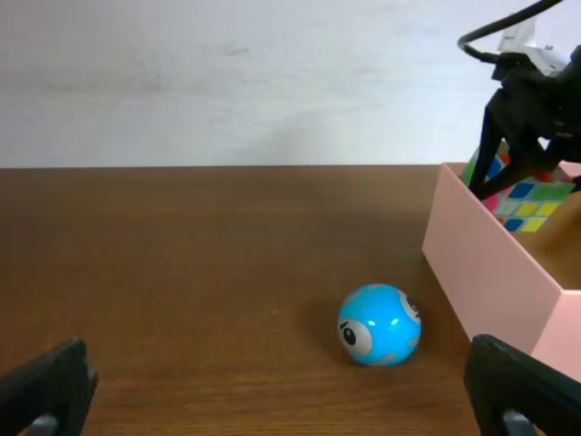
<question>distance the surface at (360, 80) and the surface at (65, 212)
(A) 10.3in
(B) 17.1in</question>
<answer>(B) 17.1in</answer>
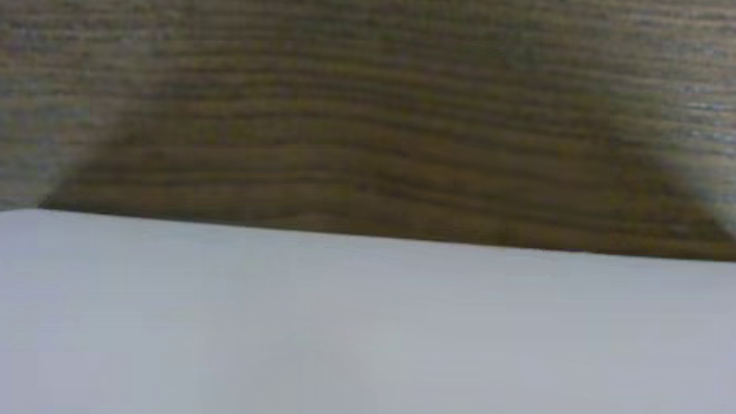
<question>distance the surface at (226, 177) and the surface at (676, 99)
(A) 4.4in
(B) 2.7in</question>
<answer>(A) 4.4in</answer>
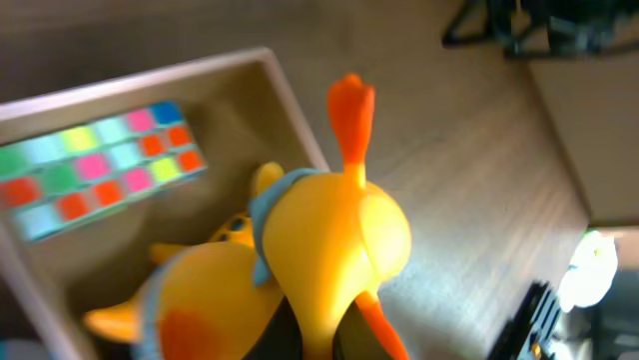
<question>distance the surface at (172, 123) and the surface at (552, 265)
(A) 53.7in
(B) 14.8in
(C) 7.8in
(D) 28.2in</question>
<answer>(D) 28.2in</answer>
